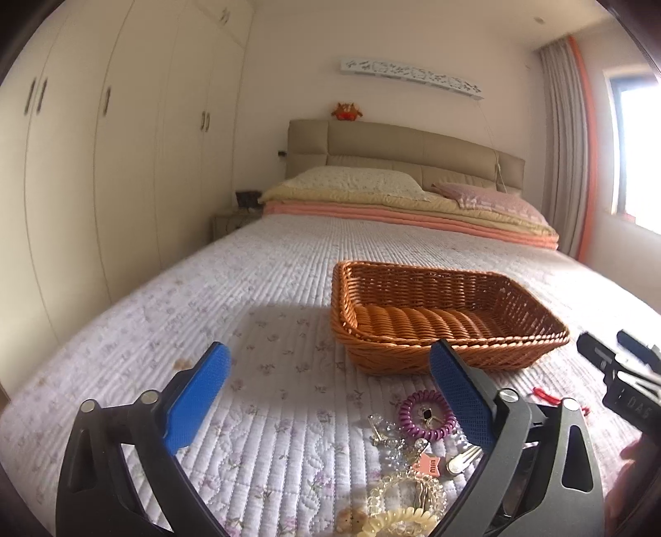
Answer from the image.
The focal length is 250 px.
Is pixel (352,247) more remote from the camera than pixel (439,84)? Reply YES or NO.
NO
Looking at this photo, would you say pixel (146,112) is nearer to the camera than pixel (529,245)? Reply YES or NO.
YES
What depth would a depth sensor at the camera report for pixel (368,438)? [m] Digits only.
0.166
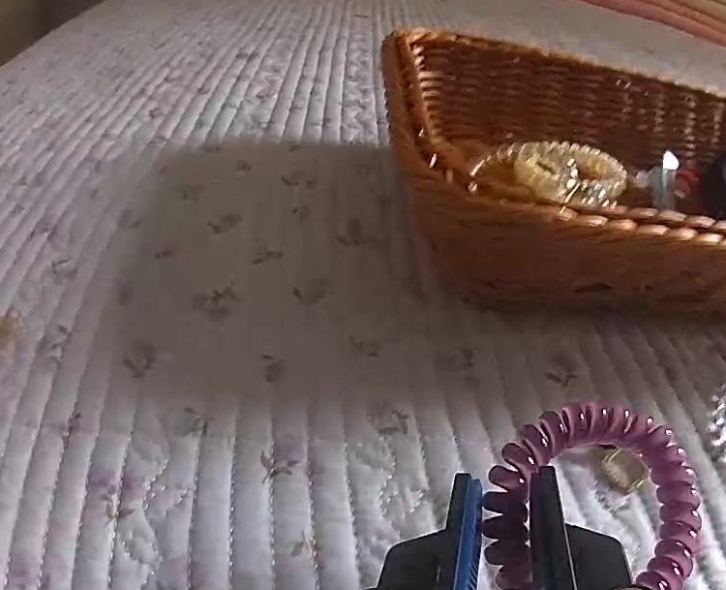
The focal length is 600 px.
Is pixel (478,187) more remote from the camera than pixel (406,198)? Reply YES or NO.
NO
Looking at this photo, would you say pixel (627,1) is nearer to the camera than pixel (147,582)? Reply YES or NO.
NO
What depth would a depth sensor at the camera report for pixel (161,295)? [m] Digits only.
0.214
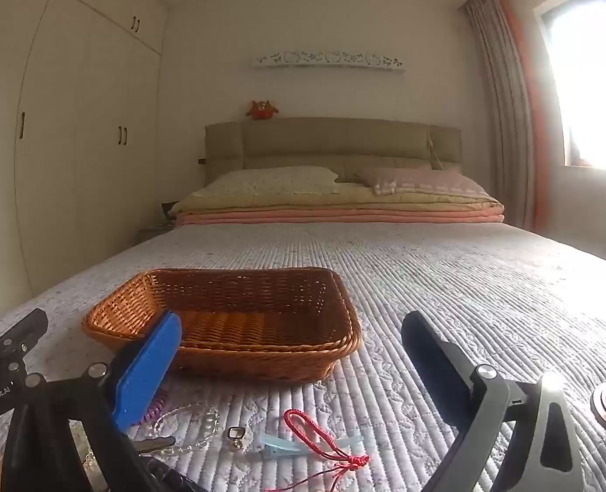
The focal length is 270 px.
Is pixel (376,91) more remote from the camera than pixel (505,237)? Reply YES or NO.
YES
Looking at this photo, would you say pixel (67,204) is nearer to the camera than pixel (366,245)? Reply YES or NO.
NO
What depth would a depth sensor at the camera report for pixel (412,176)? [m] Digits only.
1.258
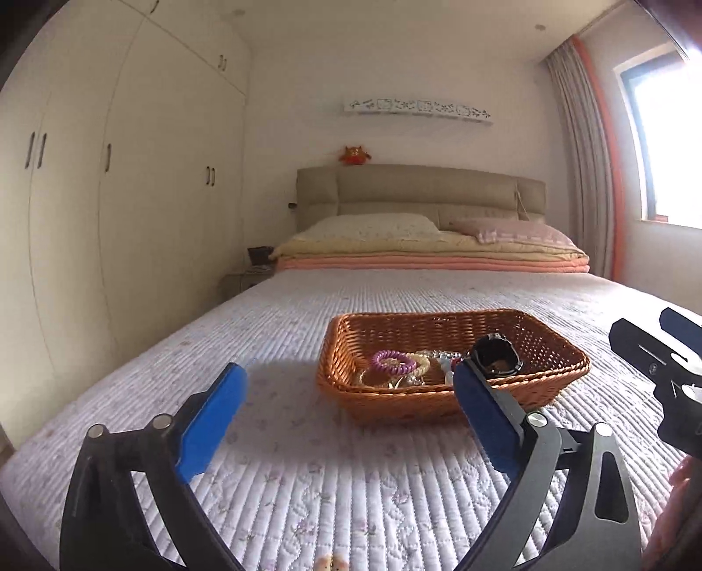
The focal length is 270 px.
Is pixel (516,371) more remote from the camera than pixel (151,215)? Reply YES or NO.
NO
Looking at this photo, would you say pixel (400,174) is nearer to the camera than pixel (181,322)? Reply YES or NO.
NO
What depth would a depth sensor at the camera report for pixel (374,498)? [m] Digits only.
0.153
